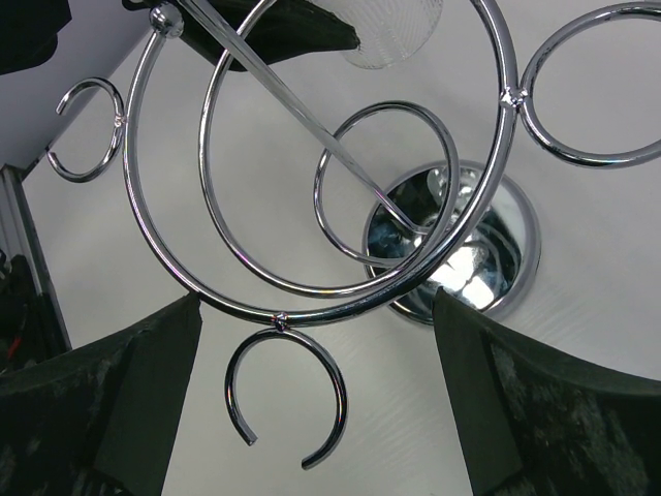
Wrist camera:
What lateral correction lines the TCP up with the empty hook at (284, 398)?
About 0.040 m to the left.
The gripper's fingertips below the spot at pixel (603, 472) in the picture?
No.
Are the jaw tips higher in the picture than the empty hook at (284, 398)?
Yes.
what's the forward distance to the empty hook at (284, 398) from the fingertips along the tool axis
The empty hook at (284, 398): 0.060 m.
